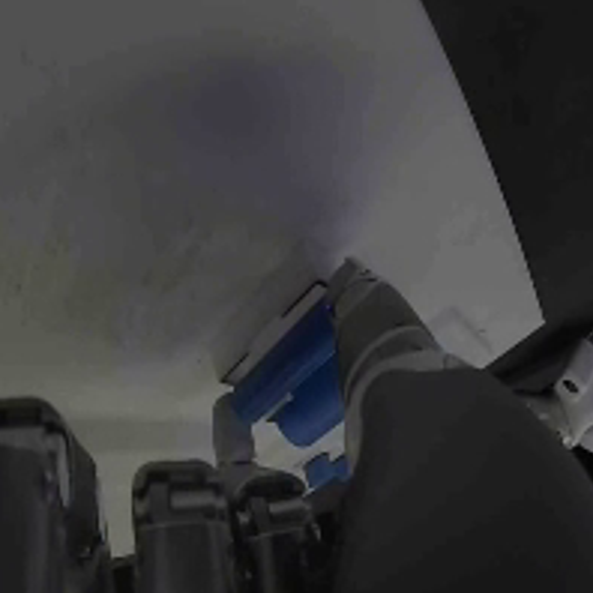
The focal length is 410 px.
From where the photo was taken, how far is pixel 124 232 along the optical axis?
107 millimetres

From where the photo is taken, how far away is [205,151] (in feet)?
0.331

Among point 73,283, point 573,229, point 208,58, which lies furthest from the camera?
point 573,229

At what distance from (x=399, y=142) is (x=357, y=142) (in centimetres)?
1.5

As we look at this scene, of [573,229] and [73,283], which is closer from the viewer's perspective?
[73,283]

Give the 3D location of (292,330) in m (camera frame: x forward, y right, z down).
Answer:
(0.146, -0.002, 0.010)

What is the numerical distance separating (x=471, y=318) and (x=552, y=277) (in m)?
0.071

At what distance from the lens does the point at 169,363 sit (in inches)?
6.15

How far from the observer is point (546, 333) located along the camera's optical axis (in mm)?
346

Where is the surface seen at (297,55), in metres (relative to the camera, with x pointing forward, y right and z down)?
(0.092, -0.001, -0.046)

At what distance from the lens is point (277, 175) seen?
11.4 cm

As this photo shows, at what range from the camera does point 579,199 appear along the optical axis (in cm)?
18.6

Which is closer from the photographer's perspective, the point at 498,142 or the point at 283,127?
the point at 283,127

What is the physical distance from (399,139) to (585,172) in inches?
4.75

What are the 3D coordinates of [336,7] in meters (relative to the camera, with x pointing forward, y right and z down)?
(0.086, 0.008, -0.053)

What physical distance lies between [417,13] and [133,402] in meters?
0.152

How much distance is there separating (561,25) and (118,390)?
0.189 metres

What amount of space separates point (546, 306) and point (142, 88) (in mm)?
312

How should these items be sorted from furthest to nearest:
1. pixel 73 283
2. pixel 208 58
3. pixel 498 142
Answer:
pixel 498 142 → pixel 73 283 → pixel 208 58

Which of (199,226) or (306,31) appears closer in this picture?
(306,31)

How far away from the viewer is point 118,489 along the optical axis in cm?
19.3

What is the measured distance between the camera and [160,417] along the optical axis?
179 millimetres

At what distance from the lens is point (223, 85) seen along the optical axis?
0.091 m
